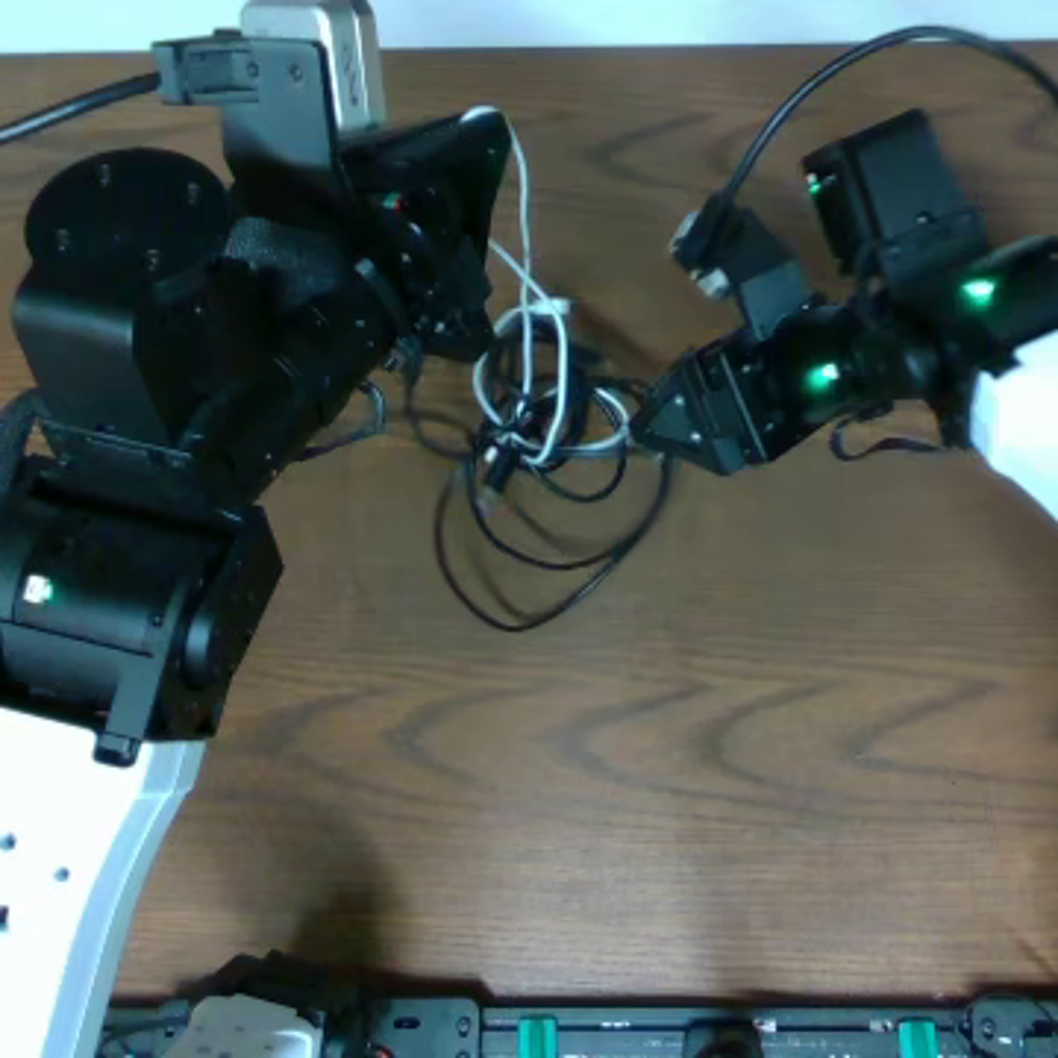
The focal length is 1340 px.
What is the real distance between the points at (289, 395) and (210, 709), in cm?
10.7
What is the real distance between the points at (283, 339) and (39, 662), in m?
0.132
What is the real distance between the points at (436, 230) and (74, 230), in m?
0.123
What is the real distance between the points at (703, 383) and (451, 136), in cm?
22.2
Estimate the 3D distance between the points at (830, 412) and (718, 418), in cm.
5.7
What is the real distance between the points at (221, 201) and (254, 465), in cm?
9.6
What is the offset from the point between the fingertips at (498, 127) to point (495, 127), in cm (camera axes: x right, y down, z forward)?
0.0, 0.4, -1.2
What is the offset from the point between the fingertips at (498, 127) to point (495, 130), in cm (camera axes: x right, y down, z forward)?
0.0, 0.5, -1.2
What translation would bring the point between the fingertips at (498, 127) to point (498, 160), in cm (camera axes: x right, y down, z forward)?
0.1, 1.5, -0.7
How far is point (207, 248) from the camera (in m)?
0.374
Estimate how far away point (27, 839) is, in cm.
38.8
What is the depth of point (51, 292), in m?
0.364
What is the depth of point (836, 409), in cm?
68.1
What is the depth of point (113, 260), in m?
0.371
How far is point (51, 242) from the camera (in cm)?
37.4
